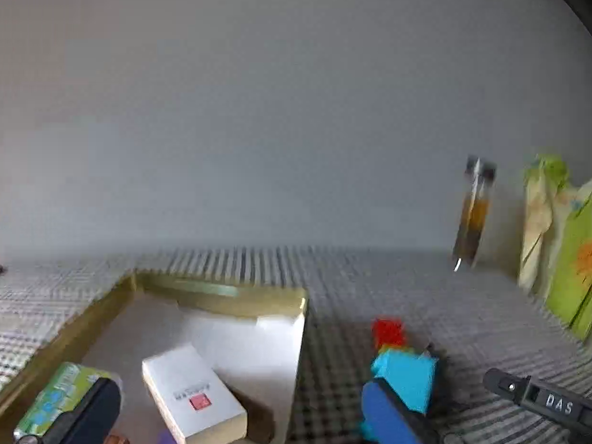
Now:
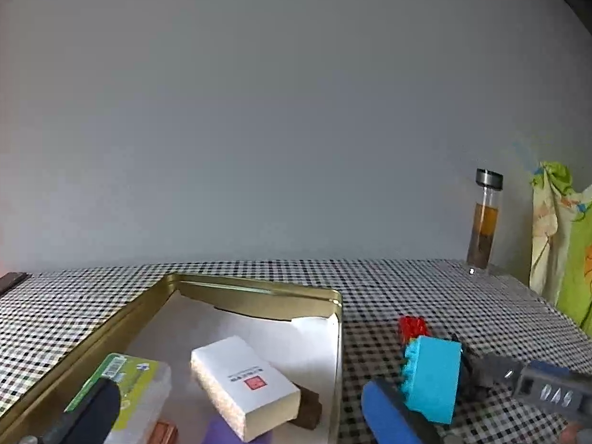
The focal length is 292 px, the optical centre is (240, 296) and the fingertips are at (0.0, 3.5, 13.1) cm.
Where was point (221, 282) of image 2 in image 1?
[186, 279]
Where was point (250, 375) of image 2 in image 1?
[196, 392]
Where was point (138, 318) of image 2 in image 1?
[98, 321]
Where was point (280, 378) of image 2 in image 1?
[227, 397]
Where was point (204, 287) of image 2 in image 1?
[167, 287]
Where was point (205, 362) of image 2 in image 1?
[153, 376]
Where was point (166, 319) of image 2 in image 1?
[127, 322]
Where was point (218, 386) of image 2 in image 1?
[163, 404]
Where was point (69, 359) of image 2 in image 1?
[34, 363]
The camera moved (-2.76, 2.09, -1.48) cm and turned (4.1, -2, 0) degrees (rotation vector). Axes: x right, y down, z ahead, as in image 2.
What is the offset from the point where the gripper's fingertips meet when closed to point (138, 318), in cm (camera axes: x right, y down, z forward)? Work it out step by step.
Same point in image 1: (98, 321)
Lens distortion: too large to triangulate
Estimated depth: about 28.3 cm
Right of the camera: about -10.3 cm
Down from the camera: about 2.2 cm
Offset = (right, down, depth) - fingertips = (-10.3, 2.2, 28.3) - (0.0, 3.5, 13.1) = (-10.3, -1.3, 15.2) cm
Would the fingertips close on that exact spot? no
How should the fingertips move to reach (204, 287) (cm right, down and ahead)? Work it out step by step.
Same point in image 1: (167, 287)
Lens distortion: too large to triangulate
Estimated depth: about 32.9 cm
Right of the camera = (x - centre x) * depth / focal length = (204 - 240) * 32.9 / 292 = -4.1 cm
Down from the camera = (y - centre y) * depth / focal length = (287 - 296) * 32.9 / 292 = -1.0 cm
Offset = (right, down, depth) - fingertips = (-4.1, -1.0, 32.9) - (0.0, 3.5, 13.1) = (-4.1, -4.5, 19.8) cm
Would the fingertips close on that exact spot? no
